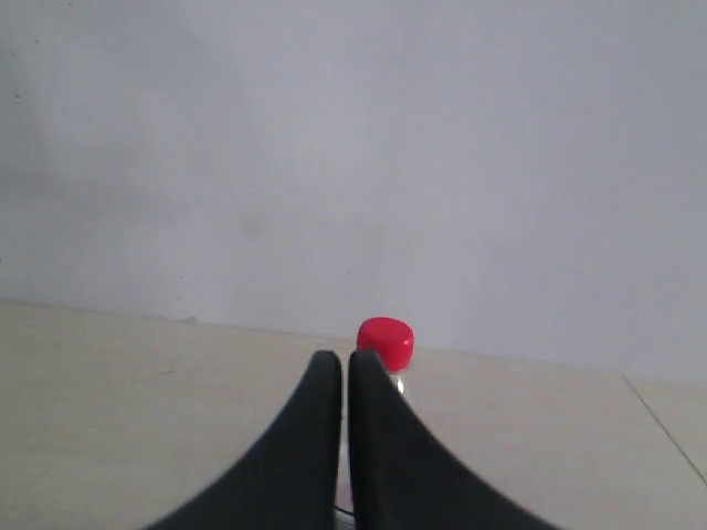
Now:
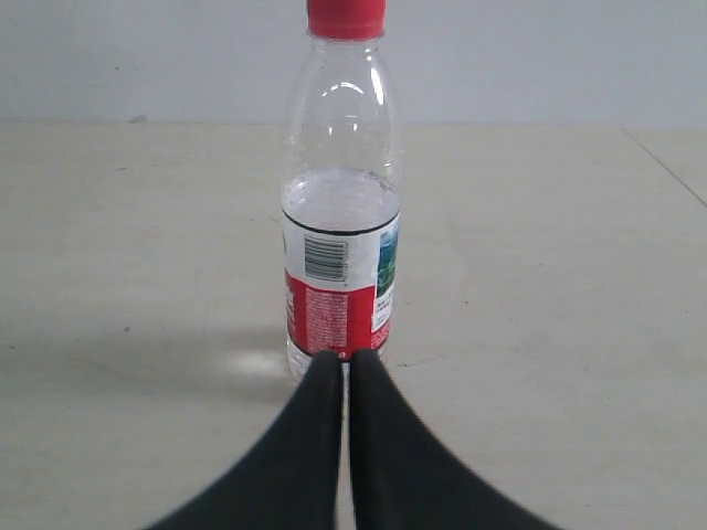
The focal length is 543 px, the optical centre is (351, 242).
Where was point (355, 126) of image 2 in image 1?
hidden
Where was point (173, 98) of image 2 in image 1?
[225, 305]
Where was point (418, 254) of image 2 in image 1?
hidden
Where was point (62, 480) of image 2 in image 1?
out of view
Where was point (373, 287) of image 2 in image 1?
out of view
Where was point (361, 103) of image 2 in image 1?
hidden
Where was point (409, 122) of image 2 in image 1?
[428, 346]
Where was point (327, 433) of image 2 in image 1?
on the gripper
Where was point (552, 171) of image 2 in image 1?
[558, 416]
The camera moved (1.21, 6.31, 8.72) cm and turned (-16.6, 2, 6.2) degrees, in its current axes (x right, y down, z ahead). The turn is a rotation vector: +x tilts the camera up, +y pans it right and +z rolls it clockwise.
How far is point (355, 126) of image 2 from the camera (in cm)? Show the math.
In image 1: hidden, so can't triangulate
Estimated depth ≈ 25.0 cm
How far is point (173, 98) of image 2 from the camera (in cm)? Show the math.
In image 1: (225, 305)
Lens distortion: small
With the camera's turn undone = (225, 305) rotated by (16.6, -2, -6.2) degrees = (203, 161)
Disparity in y = 161 - 98 = 63 px
Pixels from centre = 161 - 242 = -81 px
Depth = (focal length × move down - pixels from centre × move ahead) / disparity = (543 × 6.31 - (-81) × 8.72) / 63 = (3426.33 - (-706.32)) / 63 = 4132.65 / 63 = 65.6 cm
